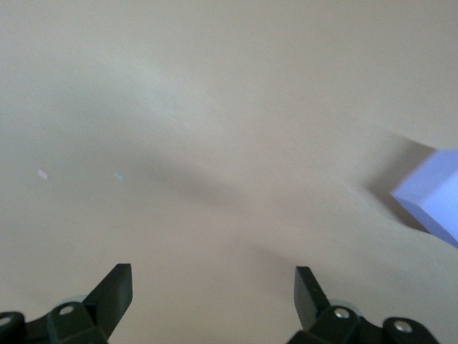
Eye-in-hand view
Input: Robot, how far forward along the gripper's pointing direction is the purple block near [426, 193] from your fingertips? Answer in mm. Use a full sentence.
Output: To be level with the purple block near [426, 193], the gripper must still advance 64mm.
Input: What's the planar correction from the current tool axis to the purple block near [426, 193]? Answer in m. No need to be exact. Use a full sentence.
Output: To center the purple block near [426, 193] on the tool axis, the gripper moves 0.17m to the right and 0.04m up.
